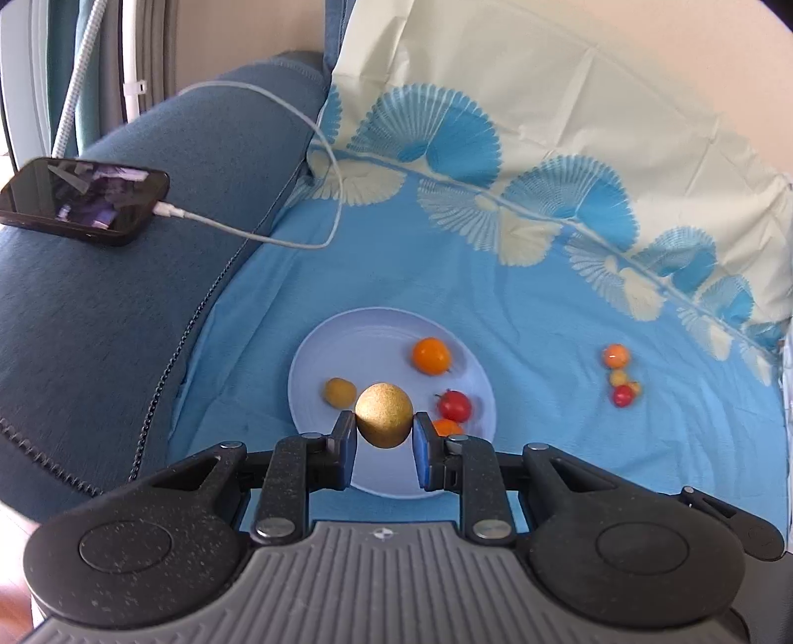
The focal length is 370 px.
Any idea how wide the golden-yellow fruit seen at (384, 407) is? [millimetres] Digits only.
22
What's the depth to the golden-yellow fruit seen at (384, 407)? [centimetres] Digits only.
13.7
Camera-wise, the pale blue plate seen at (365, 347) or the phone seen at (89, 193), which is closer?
phone
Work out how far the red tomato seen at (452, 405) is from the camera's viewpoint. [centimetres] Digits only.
32.7
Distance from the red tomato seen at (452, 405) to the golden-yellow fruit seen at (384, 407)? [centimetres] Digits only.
20.3
